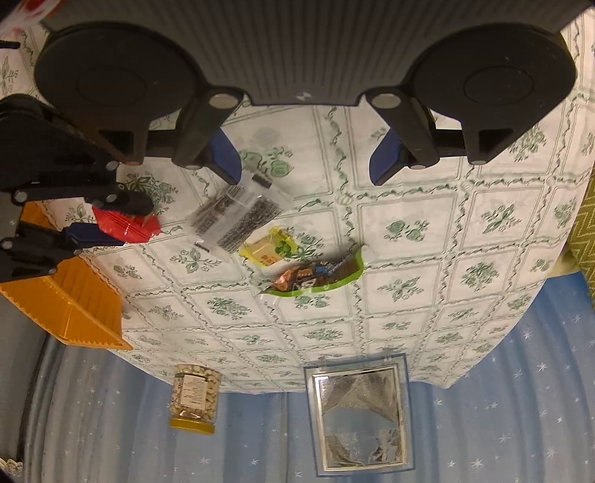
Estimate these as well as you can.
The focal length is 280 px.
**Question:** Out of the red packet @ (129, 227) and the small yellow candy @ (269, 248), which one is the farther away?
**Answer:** the small yellow candy

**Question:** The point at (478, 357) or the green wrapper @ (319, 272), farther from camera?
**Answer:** the point at (478, 357)

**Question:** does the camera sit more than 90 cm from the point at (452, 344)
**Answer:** no

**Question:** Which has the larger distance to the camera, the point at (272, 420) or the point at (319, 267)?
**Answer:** the point at (272, 420)

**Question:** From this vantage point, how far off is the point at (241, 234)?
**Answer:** 20.7 cm

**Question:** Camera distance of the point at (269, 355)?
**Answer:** 42.9 cm

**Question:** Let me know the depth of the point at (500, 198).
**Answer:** 19.7 cm

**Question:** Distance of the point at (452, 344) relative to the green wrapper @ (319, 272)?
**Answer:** 33.5 cm

